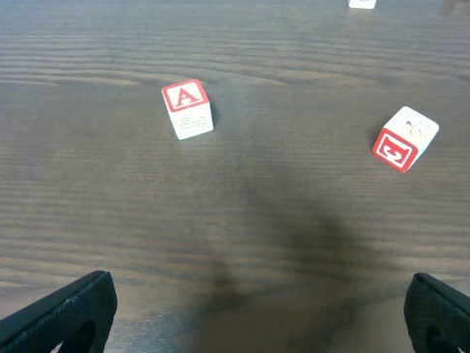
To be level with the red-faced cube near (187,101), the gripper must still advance 6.5 inches.
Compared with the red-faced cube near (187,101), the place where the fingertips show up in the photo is lower.
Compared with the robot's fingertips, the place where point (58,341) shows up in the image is lower.
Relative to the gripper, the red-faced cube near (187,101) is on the left.
